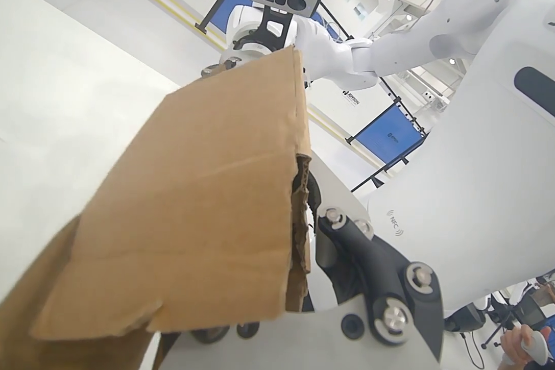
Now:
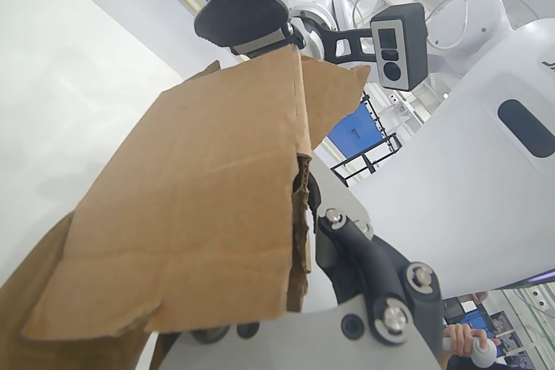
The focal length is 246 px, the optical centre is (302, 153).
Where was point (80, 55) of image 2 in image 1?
[125, 101]
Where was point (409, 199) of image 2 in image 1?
[438, 188]
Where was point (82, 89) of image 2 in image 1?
[129, 128]
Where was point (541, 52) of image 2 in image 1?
[547, 13]
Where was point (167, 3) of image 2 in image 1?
[195, 45]
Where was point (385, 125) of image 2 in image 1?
[423, 125]
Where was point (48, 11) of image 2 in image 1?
[94, 68]
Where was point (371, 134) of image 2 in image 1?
[410, 136]
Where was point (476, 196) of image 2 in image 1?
[507, 174]
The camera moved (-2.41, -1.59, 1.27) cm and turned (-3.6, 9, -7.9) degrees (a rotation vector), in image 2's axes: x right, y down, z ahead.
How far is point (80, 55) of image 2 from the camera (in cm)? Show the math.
Match in image 1: (125, 101)
Lens distortion: too large to triangulate
Depth by eye ≈ 35.9 cm
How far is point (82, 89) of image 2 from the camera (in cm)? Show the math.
Match in image 1: (129, 128)
Lens distortion: too large to triangulate
Depth by eye ≈ 33.6 cm
